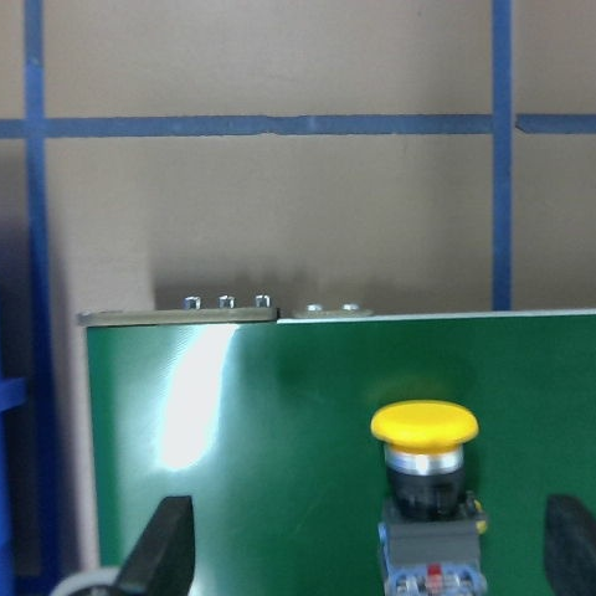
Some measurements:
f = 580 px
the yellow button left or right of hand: right
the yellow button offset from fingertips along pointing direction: 65 mm
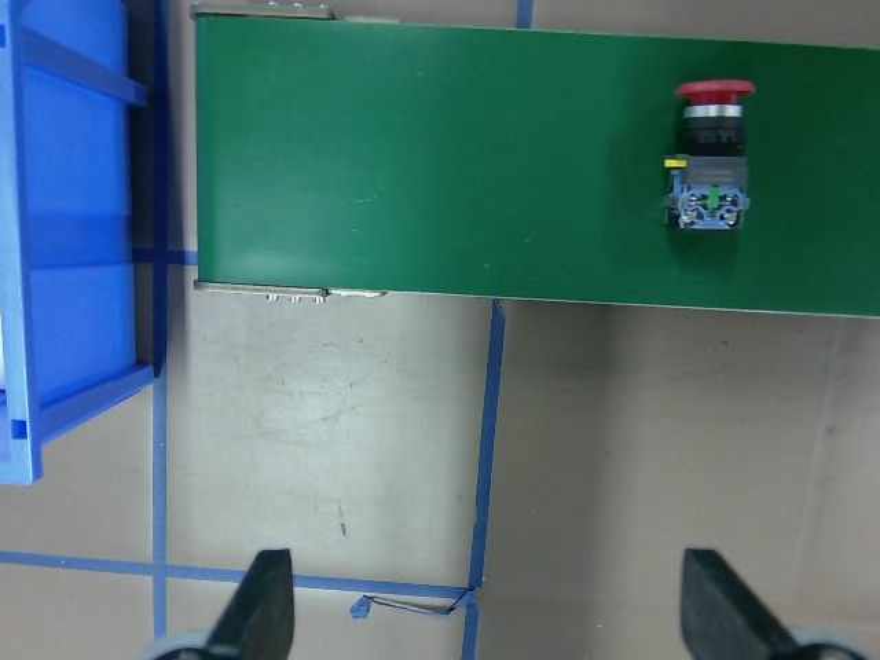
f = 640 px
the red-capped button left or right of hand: right
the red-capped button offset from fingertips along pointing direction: 208 mm
